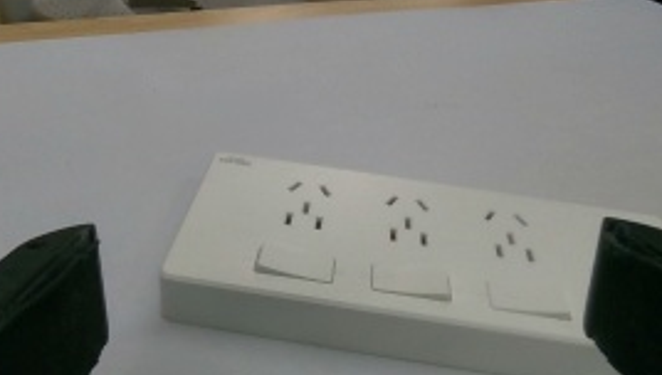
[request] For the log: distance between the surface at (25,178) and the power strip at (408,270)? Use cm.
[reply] 19.4 centimeters
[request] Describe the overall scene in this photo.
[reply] A white block with electrical sockets and rocker switches rests on a pale, plain surface. Two dark gripper fingers reach in from the lower left and right edges. A light brown edge and some blurry background show along the top.
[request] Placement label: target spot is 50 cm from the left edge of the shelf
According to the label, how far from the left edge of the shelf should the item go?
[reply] 50 cm
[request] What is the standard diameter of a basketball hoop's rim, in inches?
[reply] 18 inches
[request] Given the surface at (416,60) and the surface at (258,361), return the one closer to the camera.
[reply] The surface at (258,361)
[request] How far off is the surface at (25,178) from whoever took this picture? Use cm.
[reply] 25.9 centimeters
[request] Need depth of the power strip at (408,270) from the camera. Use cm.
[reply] 20.9 centimeters
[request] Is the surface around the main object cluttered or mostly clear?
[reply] The surface is mostly clear.
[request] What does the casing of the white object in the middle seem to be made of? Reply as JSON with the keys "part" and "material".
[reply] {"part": "casing", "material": "plastic"}
